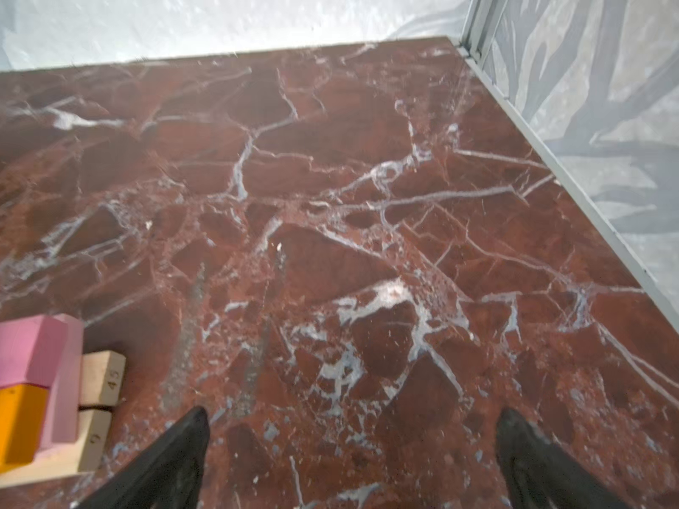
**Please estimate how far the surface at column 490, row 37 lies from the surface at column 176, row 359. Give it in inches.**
about 20.2 in

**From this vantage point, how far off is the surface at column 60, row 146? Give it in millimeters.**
about 270 mm

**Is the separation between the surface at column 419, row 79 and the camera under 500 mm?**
yes

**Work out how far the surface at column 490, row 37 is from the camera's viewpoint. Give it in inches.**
about 15.7 in

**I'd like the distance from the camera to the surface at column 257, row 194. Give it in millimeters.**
about 240 mm

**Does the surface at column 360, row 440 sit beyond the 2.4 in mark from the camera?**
yes

